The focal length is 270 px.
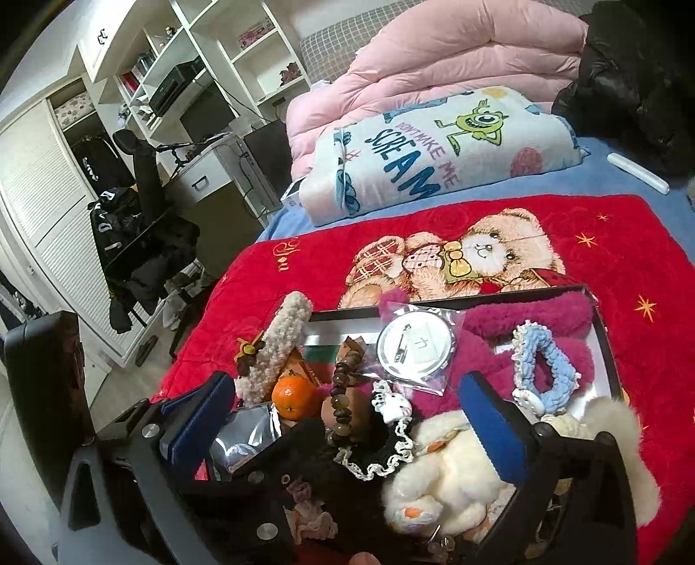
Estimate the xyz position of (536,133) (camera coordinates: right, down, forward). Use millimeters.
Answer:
(358, -305, 338)

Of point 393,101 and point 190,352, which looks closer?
point 190,352

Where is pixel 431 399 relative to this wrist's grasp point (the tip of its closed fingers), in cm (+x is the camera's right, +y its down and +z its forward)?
(5.0, 2.6, 1.8)

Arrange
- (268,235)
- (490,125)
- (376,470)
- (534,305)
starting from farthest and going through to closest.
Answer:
(268,235) → (490,125) → (534,305) → (376,470)

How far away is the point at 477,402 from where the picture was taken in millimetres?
92

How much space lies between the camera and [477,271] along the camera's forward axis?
0.28 m

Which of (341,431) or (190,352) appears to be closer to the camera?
(341,431)

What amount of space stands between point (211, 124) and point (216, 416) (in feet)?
5.58

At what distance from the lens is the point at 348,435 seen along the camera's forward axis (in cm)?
14.0

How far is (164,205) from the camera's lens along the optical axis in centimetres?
110.2

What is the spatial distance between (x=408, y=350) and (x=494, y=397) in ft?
0.29

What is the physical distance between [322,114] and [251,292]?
27.84 inches

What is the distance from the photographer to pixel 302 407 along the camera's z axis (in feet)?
0.63

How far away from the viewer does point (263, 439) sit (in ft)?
0.58

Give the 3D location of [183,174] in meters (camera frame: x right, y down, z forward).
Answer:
(-0.814, -0.600, 1.052)

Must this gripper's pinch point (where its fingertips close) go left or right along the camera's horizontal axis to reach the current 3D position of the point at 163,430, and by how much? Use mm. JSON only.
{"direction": "left", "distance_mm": 60}

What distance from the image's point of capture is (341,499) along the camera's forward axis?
0.389 feet

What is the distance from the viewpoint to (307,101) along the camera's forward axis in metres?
0.81

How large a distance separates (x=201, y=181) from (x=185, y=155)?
346 mm

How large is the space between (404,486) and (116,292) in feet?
4.34

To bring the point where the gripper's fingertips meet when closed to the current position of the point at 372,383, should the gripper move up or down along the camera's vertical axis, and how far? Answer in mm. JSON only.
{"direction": "down", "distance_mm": 22}

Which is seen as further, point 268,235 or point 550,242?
point 268,235

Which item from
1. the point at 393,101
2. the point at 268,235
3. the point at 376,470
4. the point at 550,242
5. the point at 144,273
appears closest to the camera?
the point at 376,470

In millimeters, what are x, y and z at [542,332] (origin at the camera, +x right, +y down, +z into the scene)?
(128, 24, 139)

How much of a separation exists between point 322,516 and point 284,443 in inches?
1.97

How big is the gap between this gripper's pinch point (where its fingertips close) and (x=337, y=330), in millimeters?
160

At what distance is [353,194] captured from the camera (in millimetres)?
480
